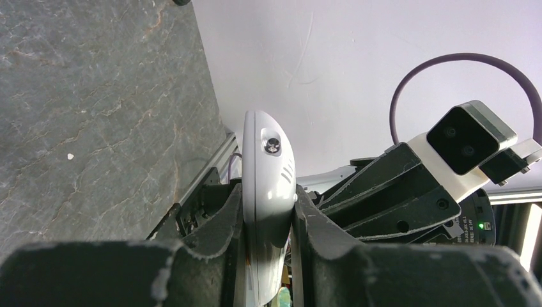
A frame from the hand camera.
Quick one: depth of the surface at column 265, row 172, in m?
0.10 meters
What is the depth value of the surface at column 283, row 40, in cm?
70 centimeters
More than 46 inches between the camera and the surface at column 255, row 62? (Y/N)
N
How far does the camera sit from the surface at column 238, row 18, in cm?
69 centimeters
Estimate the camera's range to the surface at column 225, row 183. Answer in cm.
70 centimeters
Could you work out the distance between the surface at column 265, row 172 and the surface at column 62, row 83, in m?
0.30 meters
